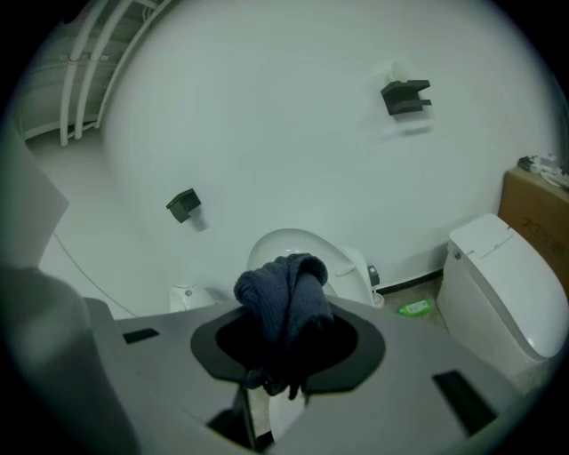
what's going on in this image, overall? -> a fisheye view from a gripper holding a dark blue cloth in a white-walled room with toilets, dark wall-mounted holders and a cardboard box off to the right.
Find the distance between the point near 348,260 and the camera. I need it in cm. -> 28.1
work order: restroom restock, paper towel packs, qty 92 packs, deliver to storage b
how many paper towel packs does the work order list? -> 92 packs
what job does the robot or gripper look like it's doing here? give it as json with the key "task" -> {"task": "holding a cloth near a toilet, probably to wipe it down"}
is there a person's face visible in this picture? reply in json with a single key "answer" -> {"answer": "no"}
